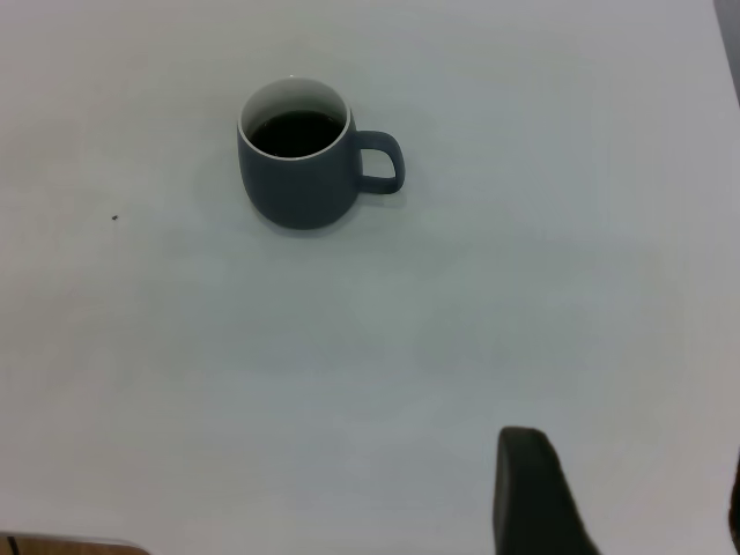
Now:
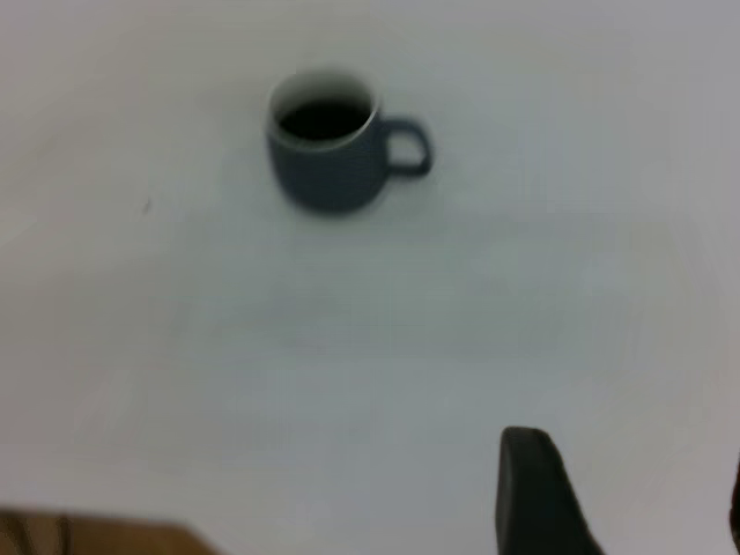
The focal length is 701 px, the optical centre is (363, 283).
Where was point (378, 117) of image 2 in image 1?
[351, 130]
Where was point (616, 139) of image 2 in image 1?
[585, 157]
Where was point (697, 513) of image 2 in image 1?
[664, 527]
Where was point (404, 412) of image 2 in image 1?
[374, 426]
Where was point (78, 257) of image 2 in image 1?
[44, 267]
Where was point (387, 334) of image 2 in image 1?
[359, 348]
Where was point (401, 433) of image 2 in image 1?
[372, 447]
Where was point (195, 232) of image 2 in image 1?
[166, 244]
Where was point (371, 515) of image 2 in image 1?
[341, 530]
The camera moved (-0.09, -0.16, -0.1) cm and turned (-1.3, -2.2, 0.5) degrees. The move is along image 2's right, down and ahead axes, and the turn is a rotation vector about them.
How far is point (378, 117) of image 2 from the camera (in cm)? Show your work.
Match in image 1: (351, 130)
Lens distortion: small
With the camera's turn undone = (351, 130) rotated by (1.3, 2.2, -0.5) degrees = (377, 113)
Parallax in y = 113 − 117 = -4 px, too small to triangulate
Depth by eye ≈ 51.2 cm
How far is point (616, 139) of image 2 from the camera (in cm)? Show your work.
Match in image 1: (585, 157)
Lens distortion: small
With the camera's turn undone = (585, 157) rotated by (1.3, 2.2, -0.5) degrees = (615, 137)
Parallax in y = 137 − 139 = -2 px, too small to triangulate
Depth by eye ≈ 60.7 cm
